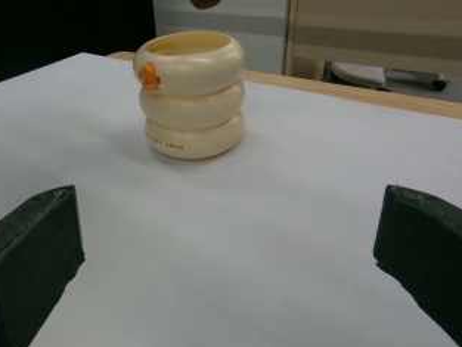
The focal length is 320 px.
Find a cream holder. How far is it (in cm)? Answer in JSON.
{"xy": [189, 62], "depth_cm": 25.7}
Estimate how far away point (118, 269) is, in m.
0.217
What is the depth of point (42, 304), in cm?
7.1
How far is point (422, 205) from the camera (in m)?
0.075
